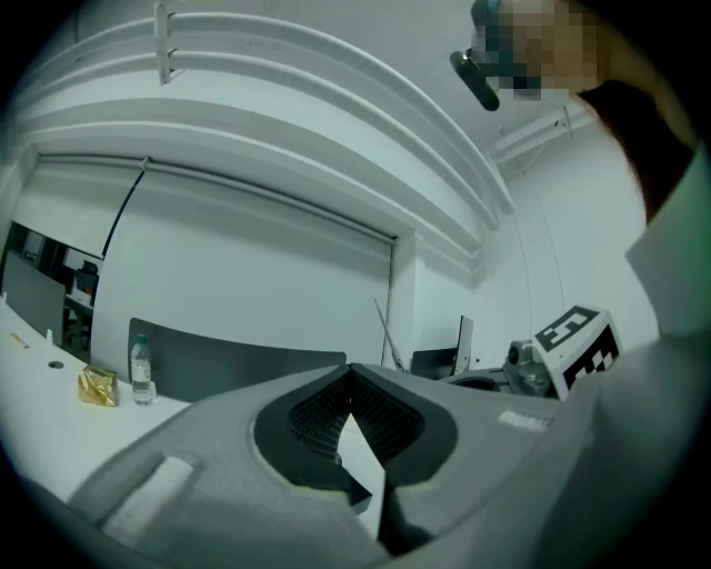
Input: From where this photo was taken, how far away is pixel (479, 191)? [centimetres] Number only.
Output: 164.3
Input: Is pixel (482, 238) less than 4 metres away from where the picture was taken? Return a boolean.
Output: True
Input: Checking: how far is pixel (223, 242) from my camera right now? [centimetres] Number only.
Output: 71.8
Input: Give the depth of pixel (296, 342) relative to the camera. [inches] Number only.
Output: 32.9
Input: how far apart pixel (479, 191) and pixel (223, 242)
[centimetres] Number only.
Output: 257.4
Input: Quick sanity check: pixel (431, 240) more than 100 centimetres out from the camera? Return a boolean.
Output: True
